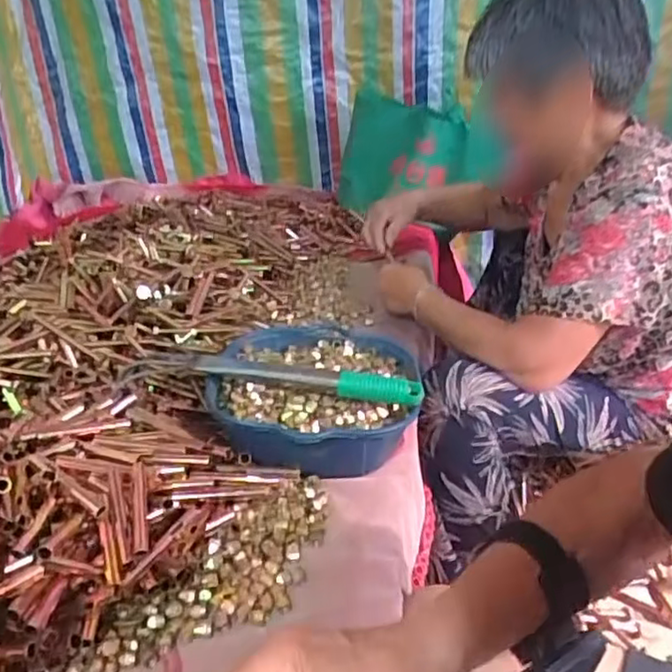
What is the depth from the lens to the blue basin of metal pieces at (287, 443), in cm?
73.2
